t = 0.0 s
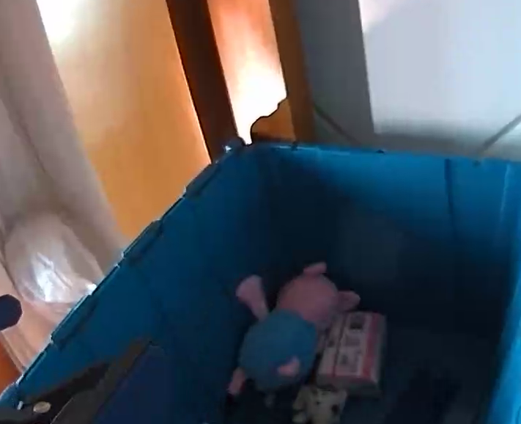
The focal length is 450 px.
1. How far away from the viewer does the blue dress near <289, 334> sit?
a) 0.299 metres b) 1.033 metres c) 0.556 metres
c
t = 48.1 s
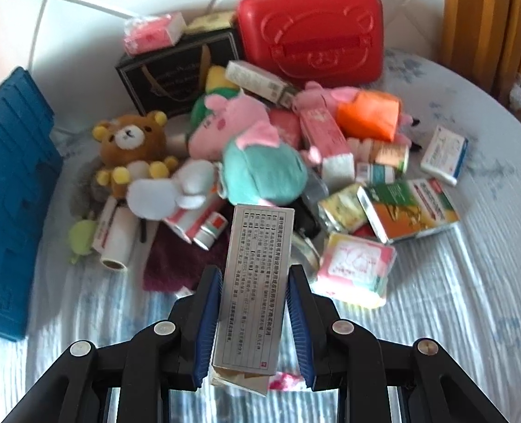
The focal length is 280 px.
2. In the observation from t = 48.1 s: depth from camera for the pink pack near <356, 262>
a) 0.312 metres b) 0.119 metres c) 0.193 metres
a
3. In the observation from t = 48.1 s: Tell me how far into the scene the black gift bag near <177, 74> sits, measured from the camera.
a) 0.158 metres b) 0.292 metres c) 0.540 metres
c
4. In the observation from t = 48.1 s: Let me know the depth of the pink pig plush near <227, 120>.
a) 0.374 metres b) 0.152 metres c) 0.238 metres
a
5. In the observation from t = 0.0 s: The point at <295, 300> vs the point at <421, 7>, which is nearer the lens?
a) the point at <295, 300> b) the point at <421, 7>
b
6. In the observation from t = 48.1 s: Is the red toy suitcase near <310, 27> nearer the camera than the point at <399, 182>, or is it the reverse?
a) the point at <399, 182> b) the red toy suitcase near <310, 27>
a
